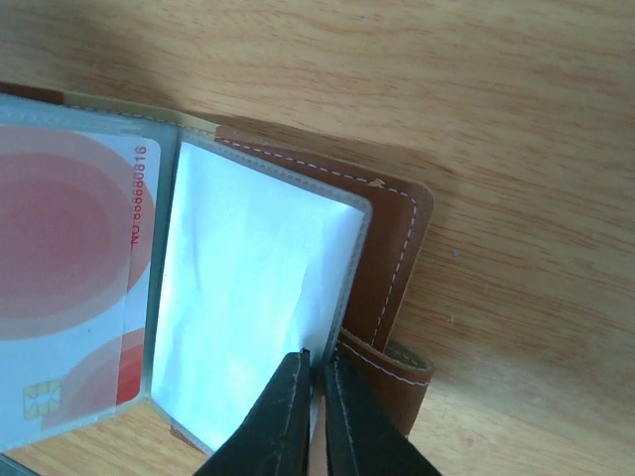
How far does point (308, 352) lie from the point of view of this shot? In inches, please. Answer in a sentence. The camera sees point (308, 352) at a depth of 3.6 inches.
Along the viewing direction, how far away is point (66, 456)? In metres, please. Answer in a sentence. Point (66, 456) appears at a camera distance of 0.164 metres.
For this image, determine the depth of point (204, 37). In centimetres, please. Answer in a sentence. Point (204, 37) lies at roughly 10.1 centimetres from the camera.
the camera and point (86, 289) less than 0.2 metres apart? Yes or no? yes
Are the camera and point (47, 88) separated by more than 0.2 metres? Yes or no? no
